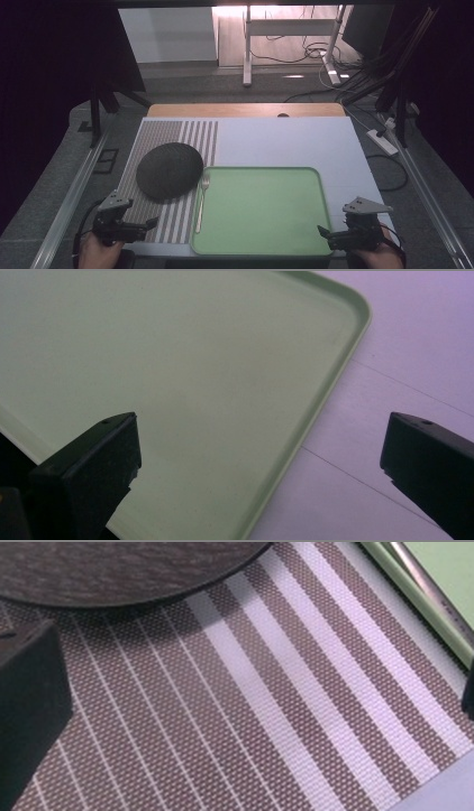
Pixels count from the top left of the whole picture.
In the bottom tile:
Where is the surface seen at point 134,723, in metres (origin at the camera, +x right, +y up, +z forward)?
(-0.042, -0.020, 0.164)

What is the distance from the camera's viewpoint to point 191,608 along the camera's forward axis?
19.0 centimetres

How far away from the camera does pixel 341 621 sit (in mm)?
197

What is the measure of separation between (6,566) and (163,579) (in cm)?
6.7

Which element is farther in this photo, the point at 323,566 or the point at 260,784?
the point at 323,566

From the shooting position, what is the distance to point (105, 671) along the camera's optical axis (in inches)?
6.78

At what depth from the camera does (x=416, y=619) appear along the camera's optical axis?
0.203 m

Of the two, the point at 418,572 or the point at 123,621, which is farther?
the point at 418,572

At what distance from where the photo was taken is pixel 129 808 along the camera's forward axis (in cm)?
15.1

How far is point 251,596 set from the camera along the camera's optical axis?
19.7 centimetres

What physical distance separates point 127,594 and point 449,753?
0.513ft

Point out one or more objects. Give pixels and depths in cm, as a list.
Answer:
- striped placemat [237,753]: 16.4 cm
- silver fork [407,557]: 21.1 cm

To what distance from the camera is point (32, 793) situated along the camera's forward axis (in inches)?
5.88

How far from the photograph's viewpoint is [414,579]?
20.6 centimetres

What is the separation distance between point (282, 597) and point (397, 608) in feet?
0.201

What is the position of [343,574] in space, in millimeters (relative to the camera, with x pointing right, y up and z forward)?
(57, 55, 210)

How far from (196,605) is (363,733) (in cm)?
9.7

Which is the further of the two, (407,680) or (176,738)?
(407,680)
